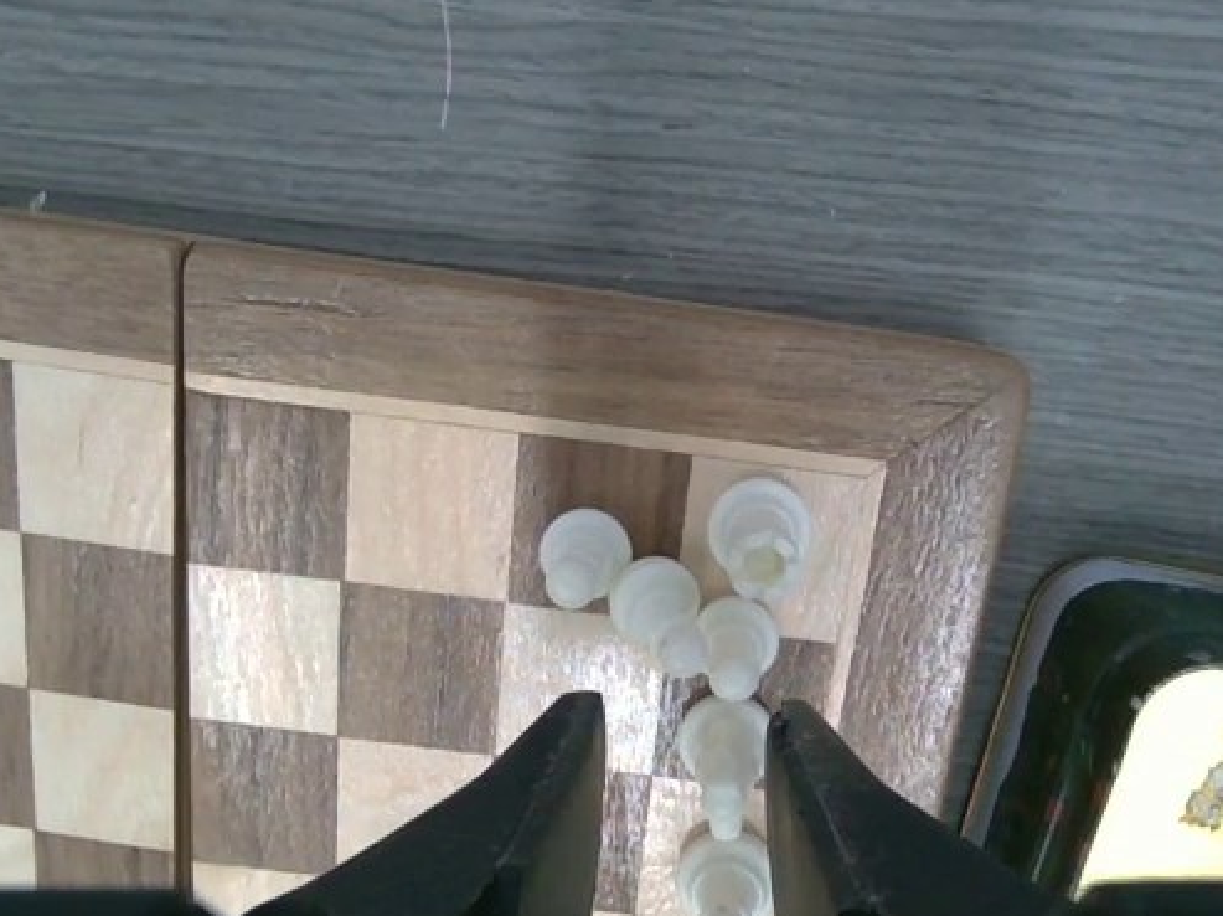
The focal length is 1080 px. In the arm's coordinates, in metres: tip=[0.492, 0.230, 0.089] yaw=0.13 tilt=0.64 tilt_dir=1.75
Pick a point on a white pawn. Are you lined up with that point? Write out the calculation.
White pawn: at (584, 549)
Spot straight below the gripper: (688, 644)
Offset right in the image ≈ -0.018 m
Offset up in the image ≈ 0.016 m
Image right, in the arm's axes = (cos(yaw), sin(yaw)) = (cos(0.13), sin(0.13)) = (0.992, 0.130)
Image up, in the arm's axes = (-sin(yaw), cos(yaw)) = (-0.130, 0.992)
Move = offset right × image right + offset up × image up = -0.018 × (0.992, 0.130) + 0.016 × (-0.130, 0.992) = (-0.020, 0.014) m
New position = tip + move = (0.492, 0.230) + (-0.020, 0.014) = (0.472, 0.244) m
Length of the move = √((-0.020)² + 0.014²) = 0.024 m
Lined up (within 0.02 m)? 0.024 ≥ 0.02, so no
